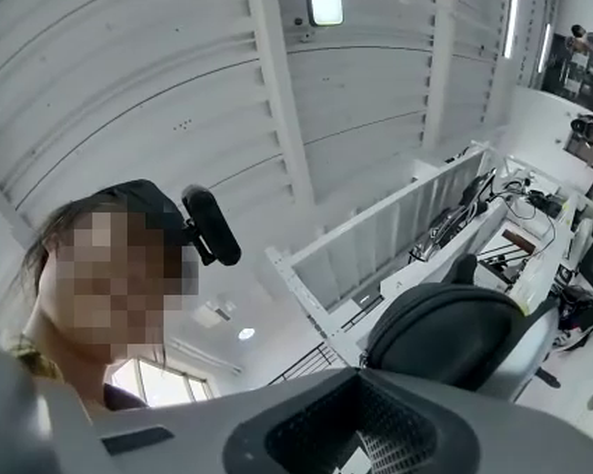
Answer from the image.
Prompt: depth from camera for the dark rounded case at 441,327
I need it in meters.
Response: Approximately 0.07 m.

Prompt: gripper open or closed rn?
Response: Can't tell, no jaws clearly visible

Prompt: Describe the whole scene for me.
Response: It's a tilted wide-angle view of a white room with a ribbed ceiling and bright lights. A person with a blurred face, wearing a dark cap with a black device attached, is on the left. On the right there's a dark rounded case in front of a white work surface cluttered with cables and gear.

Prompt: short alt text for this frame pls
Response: Tilted fisheye view of a white workspace

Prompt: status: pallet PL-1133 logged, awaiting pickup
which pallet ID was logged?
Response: PL-1133

